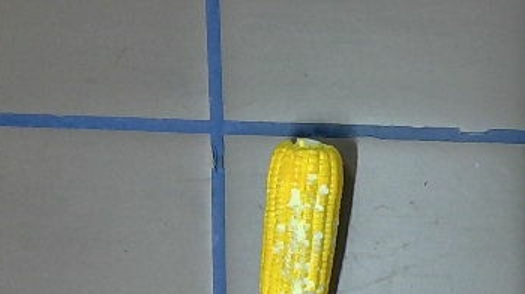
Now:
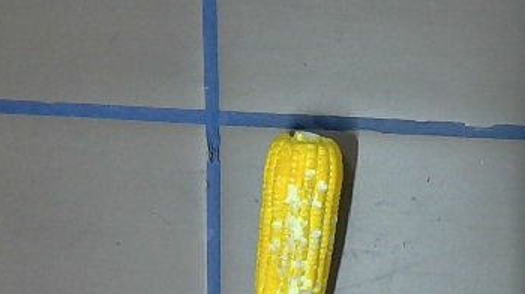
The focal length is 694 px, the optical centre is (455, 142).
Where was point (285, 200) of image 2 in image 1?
[288, 204]
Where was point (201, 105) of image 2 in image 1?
[206, 116]
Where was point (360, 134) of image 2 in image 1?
[360, 140]
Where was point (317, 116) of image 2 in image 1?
[318, 124]
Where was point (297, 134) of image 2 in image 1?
[299, 141]
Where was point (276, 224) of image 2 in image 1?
[280, 227]
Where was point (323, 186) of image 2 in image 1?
[325, 190]
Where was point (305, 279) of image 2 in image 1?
[308, 281]
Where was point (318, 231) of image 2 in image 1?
[320, 234]
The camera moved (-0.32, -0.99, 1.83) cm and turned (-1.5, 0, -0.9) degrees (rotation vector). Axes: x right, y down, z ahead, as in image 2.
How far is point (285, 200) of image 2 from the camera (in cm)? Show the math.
In image 1: (288, 204)
Lens distortion: small
Without the rotation = (288, 204) rotated by (1.5, 0, 0.9) degrees = (288, 183)
Shift in y = 183 − 200 = -17 px
Pixels from centre = 183 − 142 = 41 px
Depth = (focal length × move down − pixels from centre × move ahead) / shift = (694 × (-0.99) − 41 × 1.83) / (-17) = (-687.06 − 75.03) / (-17) = -762.09 / (-17) = 44.8 cm
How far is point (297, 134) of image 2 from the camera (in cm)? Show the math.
In image 1: (299, 141)
Lens distortion: small
Without the rotation = (299, 141) rotated by (1.5, 0, 0.9) degrees = (299, 120)
Shift in y = 120 − 134 = -14 px
Pixels from centre = 120 − 142 = -22 px
Depth = (focal length × move down − pixels from centre × move ahead) / shift = (694 × (-0.99) − (-22) × 1.83) / (-14) = (-687.06 − (-40.26)) / (-14) = -646.8 / (-14) = 46.2 cm
